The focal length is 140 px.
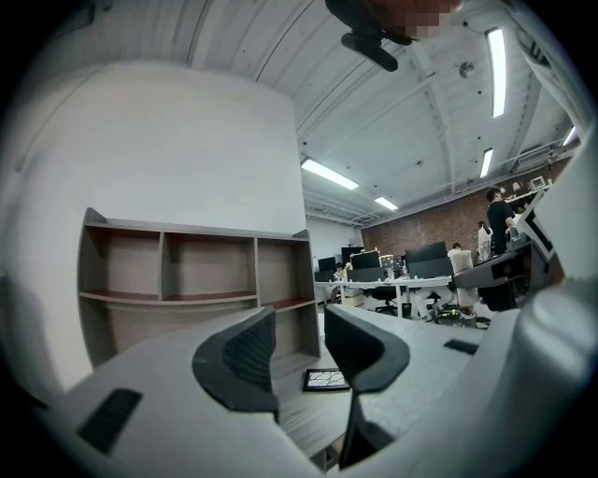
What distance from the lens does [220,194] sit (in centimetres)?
58.1

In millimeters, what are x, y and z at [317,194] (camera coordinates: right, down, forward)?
(401, -958, 3198)

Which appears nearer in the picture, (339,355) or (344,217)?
(339,355)

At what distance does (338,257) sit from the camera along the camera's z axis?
16.197ft

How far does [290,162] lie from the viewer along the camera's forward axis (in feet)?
2.920

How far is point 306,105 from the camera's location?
130.2cm

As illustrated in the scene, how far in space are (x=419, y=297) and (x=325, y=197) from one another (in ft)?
9.297

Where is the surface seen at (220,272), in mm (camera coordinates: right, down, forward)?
(-323, 148, 517)

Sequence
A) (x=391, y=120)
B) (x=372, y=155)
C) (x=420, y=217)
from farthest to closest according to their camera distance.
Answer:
1. (x=420, y=217)
2. (x=372, y=155)
3. (x=391, y=120)

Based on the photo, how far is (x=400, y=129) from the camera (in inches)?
60.96

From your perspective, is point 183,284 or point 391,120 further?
point 391,120

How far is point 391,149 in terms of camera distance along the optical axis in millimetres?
1990

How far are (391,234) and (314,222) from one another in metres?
3.068

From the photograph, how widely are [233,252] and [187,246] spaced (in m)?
0.186

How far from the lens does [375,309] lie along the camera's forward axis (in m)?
2.759

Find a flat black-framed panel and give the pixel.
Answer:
[327,378]

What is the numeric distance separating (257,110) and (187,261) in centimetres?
112.4

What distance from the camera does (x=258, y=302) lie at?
45.2cm
